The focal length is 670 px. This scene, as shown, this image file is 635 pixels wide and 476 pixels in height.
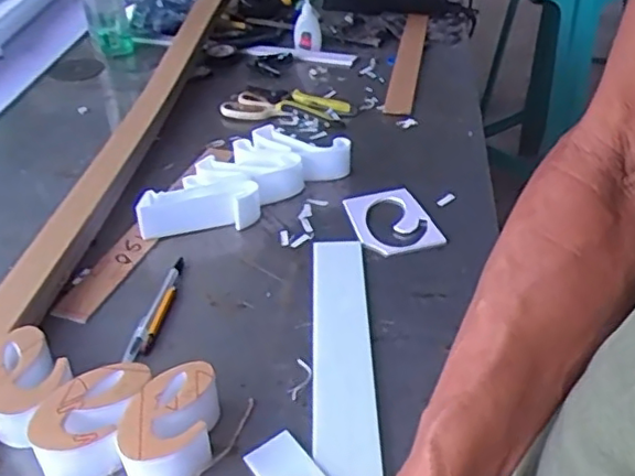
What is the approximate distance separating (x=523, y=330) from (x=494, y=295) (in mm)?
23

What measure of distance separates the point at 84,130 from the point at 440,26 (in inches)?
26.86

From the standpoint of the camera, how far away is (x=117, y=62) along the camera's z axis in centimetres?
112.7

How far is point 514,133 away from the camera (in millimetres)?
2317

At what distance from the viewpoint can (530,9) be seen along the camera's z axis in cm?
214.3

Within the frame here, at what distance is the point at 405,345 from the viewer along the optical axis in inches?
23.34

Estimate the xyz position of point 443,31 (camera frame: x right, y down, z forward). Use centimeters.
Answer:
(23.2, -38.1, 123.9)

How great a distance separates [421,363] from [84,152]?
539mm

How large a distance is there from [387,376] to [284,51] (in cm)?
73.0

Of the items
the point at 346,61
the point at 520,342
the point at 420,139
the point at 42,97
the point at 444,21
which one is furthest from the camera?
the point at 444,21

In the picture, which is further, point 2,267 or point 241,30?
point 241,30

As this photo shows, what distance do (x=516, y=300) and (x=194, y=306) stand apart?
374mm

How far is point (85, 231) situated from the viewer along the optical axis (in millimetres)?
710

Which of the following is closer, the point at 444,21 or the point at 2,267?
the point at 2,267

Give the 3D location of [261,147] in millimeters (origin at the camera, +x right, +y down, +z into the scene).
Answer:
(-67, -110, 813)

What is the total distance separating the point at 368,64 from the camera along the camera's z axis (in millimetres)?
1114

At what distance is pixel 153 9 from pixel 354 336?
0.832m

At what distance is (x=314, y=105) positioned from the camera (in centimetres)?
96.4

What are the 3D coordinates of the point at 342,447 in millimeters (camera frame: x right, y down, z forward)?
(18, 154, 494)

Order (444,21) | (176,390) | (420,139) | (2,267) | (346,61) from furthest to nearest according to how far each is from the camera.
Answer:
(444,21), (346,61), (420,139), (2,267), (176,390)

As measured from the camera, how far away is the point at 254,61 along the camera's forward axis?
111.1 cm

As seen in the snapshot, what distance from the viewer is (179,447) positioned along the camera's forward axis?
18.41 inches

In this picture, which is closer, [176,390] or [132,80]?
[176,390]
